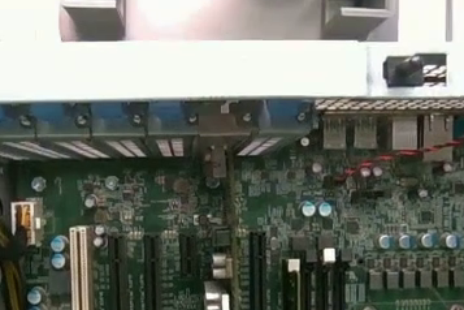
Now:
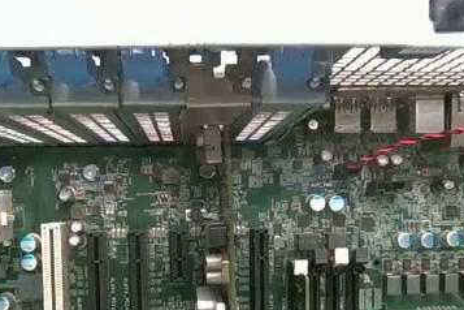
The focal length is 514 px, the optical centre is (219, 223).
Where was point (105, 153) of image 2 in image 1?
[124, 166]
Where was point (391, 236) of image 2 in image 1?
[373, 238]
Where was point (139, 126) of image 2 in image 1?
[157, 147]
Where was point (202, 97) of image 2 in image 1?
[211, 128]
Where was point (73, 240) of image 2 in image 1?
[96, 241]
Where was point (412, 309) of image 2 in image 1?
[392, 302]
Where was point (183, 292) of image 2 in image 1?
[192, 286]
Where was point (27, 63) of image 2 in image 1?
[74, 104]
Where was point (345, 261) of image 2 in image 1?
[332, 259]
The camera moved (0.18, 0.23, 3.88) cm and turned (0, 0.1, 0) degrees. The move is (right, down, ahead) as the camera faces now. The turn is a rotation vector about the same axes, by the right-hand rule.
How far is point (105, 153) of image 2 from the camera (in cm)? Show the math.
Same point in image 1: (124, 166)
Lens distortion: small
With the camera's turn undone = (124, 166) rotated by (0, -0.1, 0) degrees = (123, 166)
Shift in x = 123 - 105 = 18 px
Pixels from centre = 123 - 219 = -96 px
Depth = (focal length × move right - pixels from centre × move ahead) / shift = (514 × 0.18 - (-96) × 3.88) / 18 = (92.52 - (-372.48)) / 18 = 465 / 18 = 25.8 cm
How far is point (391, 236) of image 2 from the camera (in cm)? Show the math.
Same point in image 1: (373, 238)
Lens distortion: small
With the camera's turn undone = (373, 238) rotated by (0, -0.1, 0) degrees = (372, 238)
Shift in x = 372 - 391 = -19 px
Pixels from centre = 372 - 219 = 153 px
Depth = (focal length × move right - pixels from centre × move ahead) / shift = (514 × 0.18 - 153 × 3.88) / (-19) = (92.52 - 593.64) / (-19) = -501.12 / (-19) = 26.4 cm
